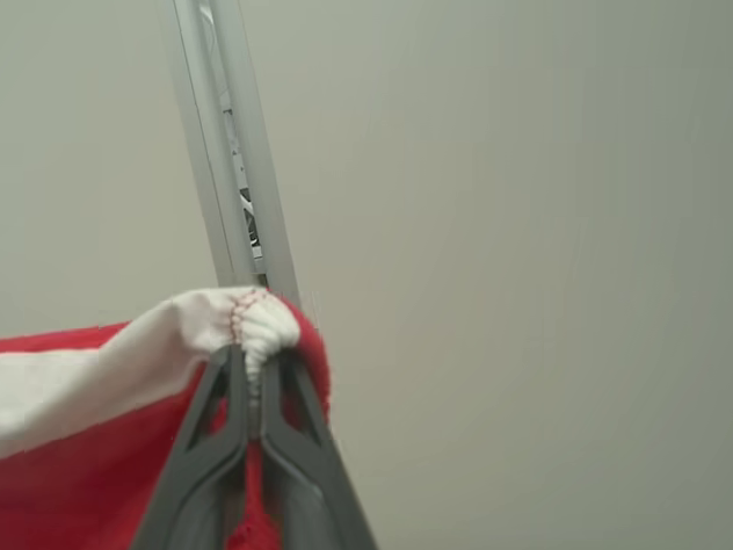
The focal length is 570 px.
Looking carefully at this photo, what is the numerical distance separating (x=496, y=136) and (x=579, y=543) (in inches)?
13.41

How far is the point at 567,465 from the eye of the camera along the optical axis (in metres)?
0.498

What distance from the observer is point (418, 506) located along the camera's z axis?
1.773 ft

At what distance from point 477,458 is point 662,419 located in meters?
0.142

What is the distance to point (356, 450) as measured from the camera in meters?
0.548

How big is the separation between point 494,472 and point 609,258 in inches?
7.91

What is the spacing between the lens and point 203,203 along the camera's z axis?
0.515 m

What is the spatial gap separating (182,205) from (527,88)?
29.9 centimetres

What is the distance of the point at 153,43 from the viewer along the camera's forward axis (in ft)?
1.644

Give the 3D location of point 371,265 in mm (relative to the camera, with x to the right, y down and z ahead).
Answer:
(3, -8, 520)

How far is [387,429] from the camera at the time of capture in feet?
1.767

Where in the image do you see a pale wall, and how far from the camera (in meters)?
(607, 193), 0.463 meters

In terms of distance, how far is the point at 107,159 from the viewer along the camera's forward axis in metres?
0.528

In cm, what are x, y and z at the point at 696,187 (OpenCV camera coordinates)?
(22.4, -5.9, 44.8)

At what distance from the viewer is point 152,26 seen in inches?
19.61
